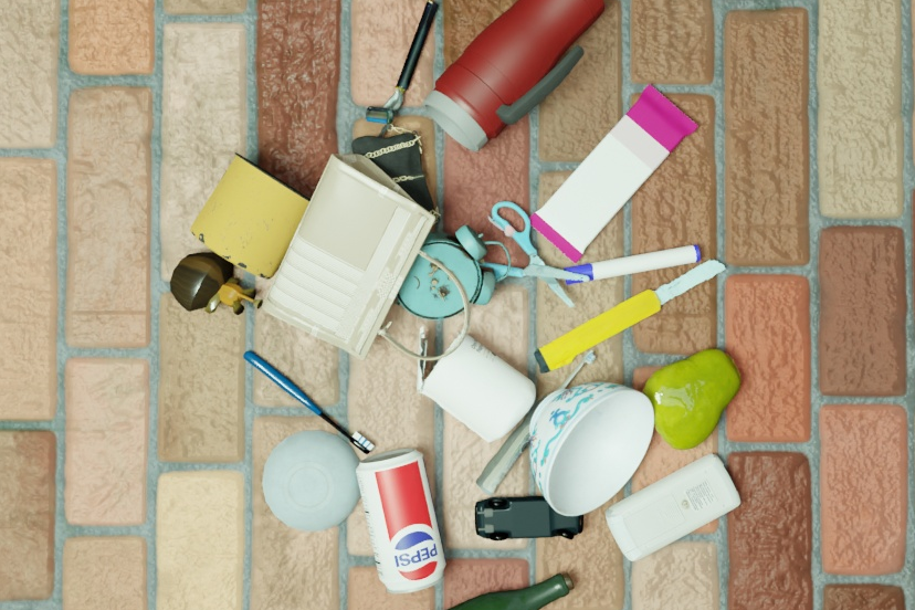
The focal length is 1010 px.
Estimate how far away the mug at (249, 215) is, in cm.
103.3
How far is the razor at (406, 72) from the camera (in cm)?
107.2
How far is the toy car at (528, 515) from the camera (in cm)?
105.2
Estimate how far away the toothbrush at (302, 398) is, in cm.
106.2
